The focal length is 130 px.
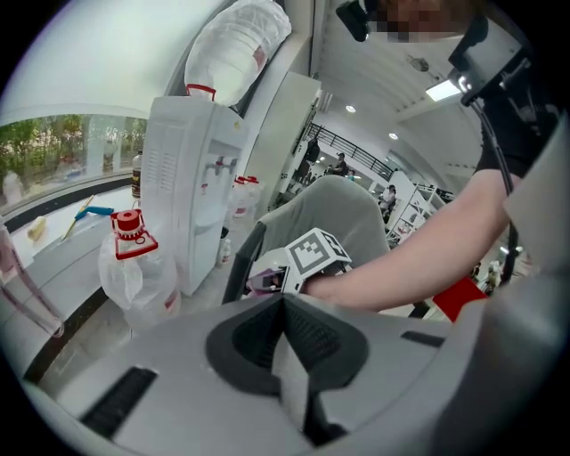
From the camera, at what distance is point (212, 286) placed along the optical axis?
0.72m

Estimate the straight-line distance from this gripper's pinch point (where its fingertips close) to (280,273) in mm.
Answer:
124

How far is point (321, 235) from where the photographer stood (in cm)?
20.7

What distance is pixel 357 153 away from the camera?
16.469 ft

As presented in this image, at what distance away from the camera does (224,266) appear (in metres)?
0.89

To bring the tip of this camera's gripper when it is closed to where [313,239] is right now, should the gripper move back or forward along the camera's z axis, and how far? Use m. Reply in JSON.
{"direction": "forward", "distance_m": 0.101}

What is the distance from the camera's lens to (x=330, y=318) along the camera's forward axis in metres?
0.07

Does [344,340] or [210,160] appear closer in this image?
[344,340]

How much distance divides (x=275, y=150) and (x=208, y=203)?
1.19 meters

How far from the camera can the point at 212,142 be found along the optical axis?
0.33 m

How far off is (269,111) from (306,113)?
417mm

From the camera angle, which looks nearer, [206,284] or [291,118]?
[206,284]

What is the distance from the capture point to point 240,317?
69mm

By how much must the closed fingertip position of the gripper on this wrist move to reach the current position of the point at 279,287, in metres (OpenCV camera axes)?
(-0.015, 0.049, 0.116)

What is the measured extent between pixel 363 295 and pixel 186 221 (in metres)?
0.51

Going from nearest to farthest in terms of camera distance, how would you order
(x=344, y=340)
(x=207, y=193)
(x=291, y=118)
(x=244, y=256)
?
(x=344, y=340) < (x=244, y=256) < (x=207, y=193) < (x=291, y=118)

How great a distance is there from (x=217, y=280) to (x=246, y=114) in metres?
1.71

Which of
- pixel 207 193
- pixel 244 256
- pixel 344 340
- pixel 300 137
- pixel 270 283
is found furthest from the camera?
pixel 300 137

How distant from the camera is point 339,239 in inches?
18.48

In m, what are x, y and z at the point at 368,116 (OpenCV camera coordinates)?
(3.715, -4.973, 4.272)

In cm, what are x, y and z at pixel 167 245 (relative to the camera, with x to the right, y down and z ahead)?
(-38.3, 5.3, 36.4)

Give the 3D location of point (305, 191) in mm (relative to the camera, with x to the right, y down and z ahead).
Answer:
(67, -112, 389)

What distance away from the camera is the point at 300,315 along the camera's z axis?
0.08 metres

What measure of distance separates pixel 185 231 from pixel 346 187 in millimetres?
578

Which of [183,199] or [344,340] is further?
[183,199]

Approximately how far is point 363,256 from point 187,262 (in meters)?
0.69

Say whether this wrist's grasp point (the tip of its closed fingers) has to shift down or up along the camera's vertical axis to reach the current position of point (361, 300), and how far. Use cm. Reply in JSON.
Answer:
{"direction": "down", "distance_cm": 4.6}
